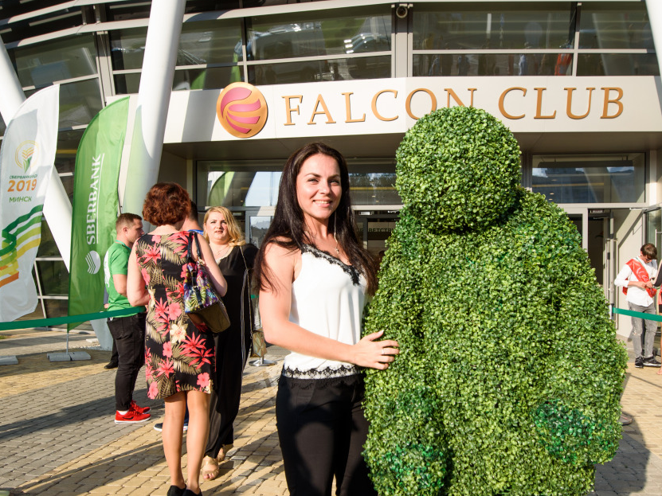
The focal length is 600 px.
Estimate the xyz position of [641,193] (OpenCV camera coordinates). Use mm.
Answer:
(5876, -1009, 10934)

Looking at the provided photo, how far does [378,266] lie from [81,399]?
5535 mm

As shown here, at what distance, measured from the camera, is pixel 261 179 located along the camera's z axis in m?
12.2

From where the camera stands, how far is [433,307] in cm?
194

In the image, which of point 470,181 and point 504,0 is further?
point 504,0

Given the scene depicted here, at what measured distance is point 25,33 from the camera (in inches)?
490

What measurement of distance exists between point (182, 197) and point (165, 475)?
194cm

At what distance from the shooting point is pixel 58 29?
12131 millimetres

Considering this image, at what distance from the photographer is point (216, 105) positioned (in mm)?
10575

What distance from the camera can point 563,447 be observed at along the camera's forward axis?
1.71 m

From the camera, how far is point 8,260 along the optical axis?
7.90m

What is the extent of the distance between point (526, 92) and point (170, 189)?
24.2 feet

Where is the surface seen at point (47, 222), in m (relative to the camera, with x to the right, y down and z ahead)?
(-5.03, -0.43, 11.06)

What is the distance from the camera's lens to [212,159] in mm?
12379

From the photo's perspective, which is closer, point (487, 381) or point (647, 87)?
point (487, 381)

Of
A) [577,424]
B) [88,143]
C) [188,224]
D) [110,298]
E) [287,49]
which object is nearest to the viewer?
[577,424]

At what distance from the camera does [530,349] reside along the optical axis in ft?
5.97

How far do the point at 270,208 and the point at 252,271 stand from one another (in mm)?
9983

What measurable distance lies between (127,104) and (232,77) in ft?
9.05

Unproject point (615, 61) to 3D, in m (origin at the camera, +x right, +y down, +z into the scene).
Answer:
(4.89, -3.17, 10.07)

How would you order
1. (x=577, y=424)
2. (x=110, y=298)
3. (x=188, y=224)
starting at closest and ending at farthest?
(x=577, y=424) < (x=188, y=224) < (x=110, y=298)

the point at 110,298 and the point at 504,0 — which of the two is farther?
the point at 504,0

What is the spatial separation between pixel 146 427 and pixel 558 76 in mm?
8097
